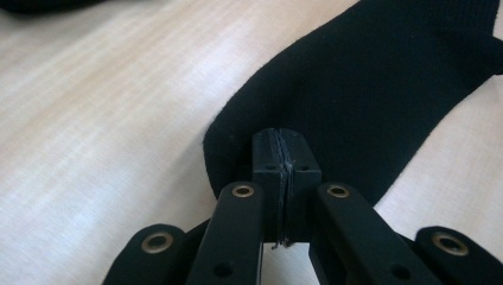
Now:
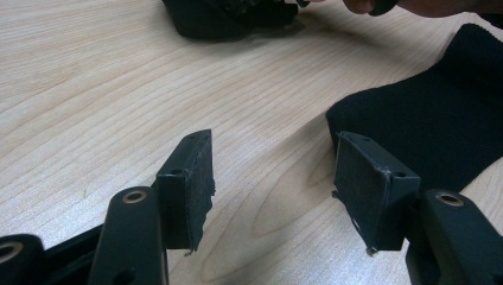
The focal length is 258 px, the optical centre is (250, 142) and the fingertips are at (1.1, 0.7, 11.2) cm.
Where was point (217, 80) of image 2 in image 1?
[77, 72]
